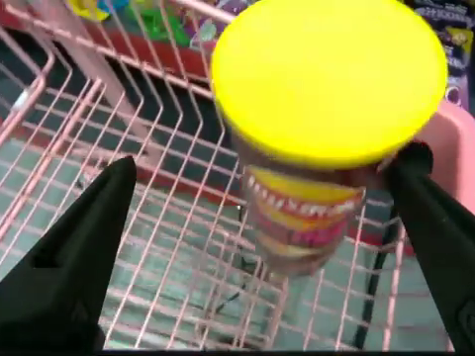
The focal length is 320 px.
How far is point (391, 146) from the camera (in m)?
0.095
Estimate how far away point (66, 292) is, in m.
0.075
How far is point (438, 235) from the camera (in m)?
0.093
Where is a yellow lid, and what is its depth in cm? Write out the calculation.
Position in the image: (329, 65)
Edges: (213, 84), (445, 84)
Apparent span = 445 - 213 = 232 px
Actual span ≈ 7.5 cm
Depth = focal length * actual span / apparent span = 320 * 7.5 / 232 = 10.3 cm
